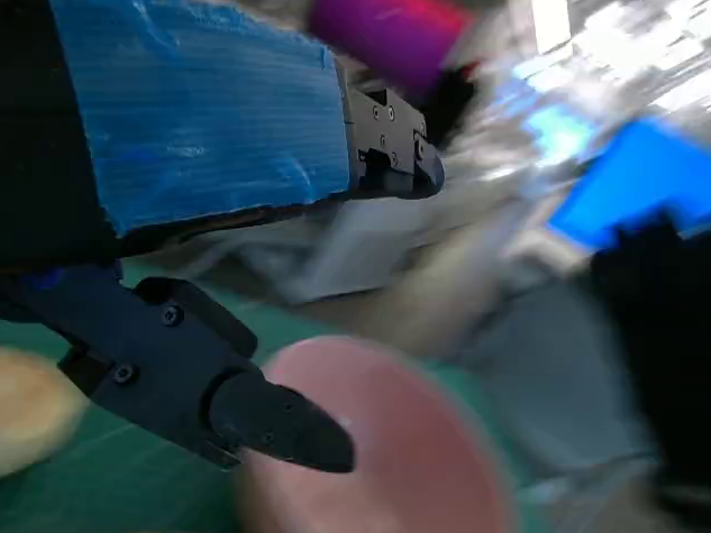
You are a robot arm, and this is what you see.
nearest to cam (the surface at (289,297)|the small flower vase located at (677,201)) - not found
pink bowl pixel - (389,447)
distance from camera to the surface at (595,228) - 4.0 feet
